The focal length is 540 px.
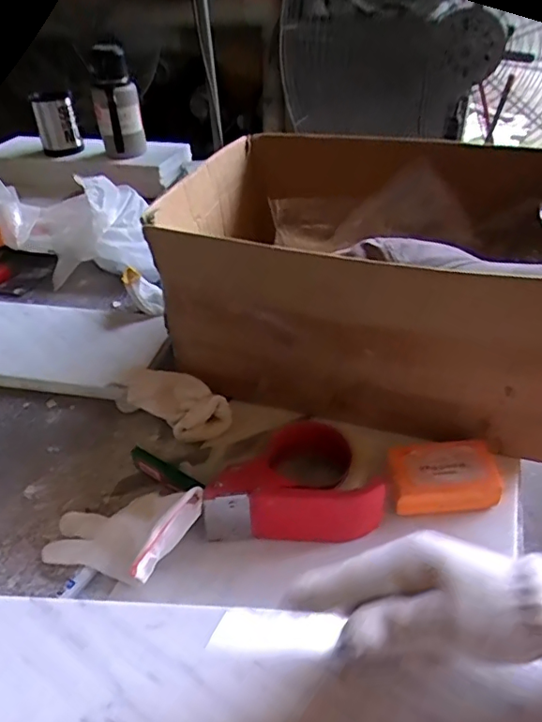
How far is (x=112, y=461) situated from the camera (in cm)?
56.4

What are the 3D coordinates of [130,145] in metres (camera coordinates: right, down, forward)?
(-0.308, -0.473, 1.177)

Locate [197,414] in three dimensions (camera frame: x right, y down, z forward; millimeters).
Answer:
(-79, 58, 577)

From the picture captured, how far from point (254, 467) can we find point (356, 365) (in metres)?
0.137

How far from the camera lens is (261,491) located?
1.432 ft

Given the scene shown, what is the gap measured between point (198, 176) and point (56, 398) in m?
0.316

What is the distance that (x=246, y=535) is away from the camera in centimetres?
46.9

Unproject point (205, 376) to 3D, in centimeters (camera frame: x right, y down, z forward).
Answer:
(-7.4, 1.8, 60.5)

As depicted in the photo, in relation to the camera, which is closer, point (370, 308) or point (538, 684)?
point (538, 684)

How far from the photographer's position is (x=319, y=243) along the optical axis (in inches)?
29.19

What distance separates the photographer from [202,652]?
340 millimetres

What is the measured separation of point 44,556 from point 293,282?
32.7 cm

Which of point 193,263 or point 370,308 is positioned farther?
point 193,263

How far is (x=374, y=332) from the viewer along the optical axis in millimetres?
475

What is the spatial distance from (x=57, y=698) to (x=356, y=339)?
34.7 cm

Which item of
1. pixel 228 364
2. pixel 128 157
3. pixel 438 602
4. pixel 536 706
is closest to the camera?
pixel 438 602

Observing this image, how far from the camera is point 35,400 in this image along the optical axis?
654mm

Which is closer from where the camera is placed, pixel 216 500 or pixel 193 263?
pixel 216 500

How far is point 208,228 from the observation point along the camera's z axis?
2.153 feet

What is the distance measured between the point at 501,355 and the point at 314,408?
0.200m

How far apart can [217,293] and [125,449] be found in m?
0.199

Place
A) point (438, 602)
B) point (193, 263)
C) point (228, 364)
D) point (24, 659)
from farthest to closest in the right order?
point (228, 364), point (193, 263), point (24, 659), point (438, 602)

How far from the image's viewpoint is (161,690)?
0.324 meters
